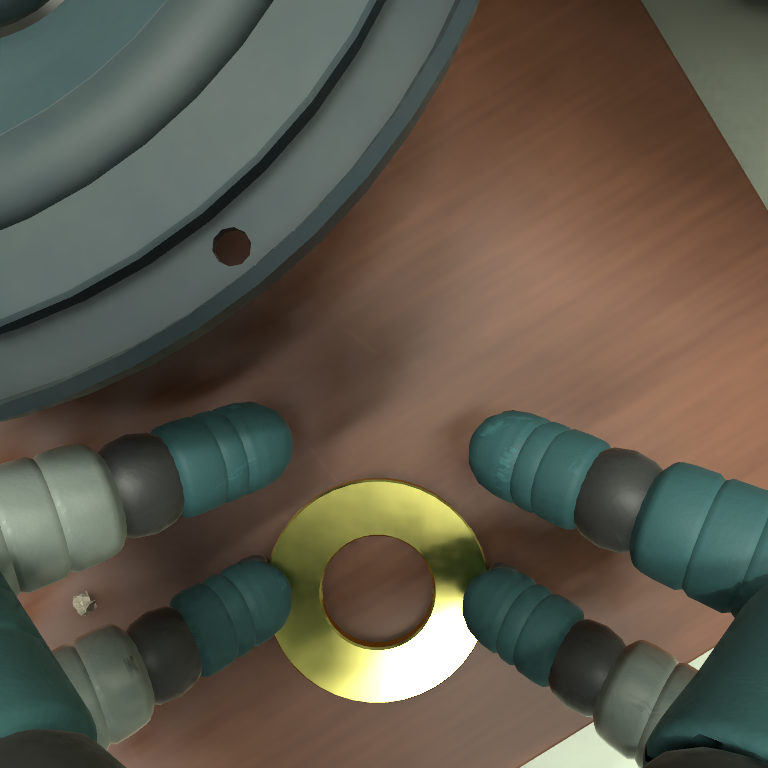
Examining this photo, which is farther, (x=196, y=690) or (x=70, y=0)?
(x=196, y=690)

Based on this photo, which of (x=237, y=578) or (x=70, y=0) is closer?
(x=70, y=0)

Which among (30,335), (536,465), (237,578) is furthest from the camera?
(237,578)

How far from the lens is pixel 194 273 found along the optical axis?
0.056m

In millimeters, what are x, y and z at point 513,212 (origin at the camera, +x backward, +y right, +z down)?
(-121, 29, -38)

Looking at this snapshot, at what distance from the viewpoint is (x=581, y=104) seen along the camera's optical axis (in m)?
0.121

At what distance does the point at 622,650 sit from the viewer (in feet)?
0.316

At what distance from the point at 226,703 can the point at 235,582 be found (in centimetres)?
3.8

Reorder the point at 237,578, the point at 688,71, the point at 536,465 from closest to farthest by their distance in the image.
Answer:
1. the point at 536,465
2. the point at 237,578
3. the point at 688,71

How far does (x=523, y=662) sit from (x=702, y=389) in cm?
7.2

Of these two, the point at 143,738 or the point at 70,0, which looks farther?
the point at 143,738

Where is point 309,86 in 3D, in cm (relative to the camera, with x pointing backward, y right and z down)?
(-5.3, -0.7, -2.9)

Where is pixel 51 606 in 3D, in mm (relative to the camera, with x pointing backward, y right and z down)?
(-122, -75, 50)

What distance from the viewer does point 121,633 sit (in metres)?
0.094

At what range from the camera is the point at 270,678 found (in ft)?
0.403

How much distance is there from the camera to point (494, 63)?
4.75 inches

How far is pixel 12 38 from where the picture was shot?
7.5cm

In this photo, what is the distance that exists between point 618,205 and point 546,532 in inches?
2.97

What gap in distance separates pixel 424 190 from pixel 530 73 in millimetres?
35

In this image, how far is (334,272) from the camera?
0.121 metres

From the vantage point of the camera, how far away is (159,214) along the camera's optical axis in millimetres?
53

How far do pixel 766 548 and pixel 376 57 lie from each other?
0.073m

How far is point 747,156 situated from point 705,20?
0.118 feet
